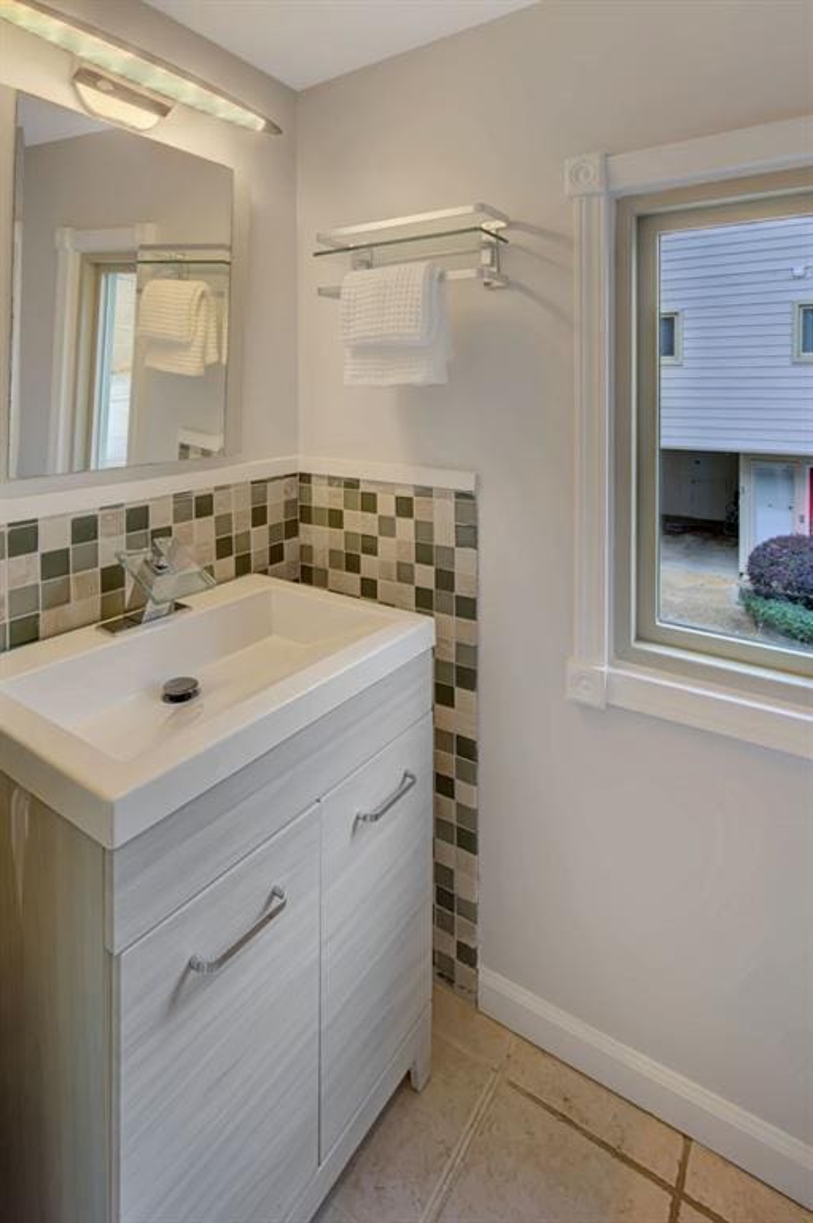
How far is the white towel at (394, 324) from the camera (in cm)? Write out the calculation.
Edges: (394, 264), (394, 386)
True size ≈ 24.2 cm
Size in the image = 386 − 264 = 122 px
Focal length ≈ 740 px
Distance = focal length × true size / size in the image = 740 × 24.2 / 122 = 146.8 cm
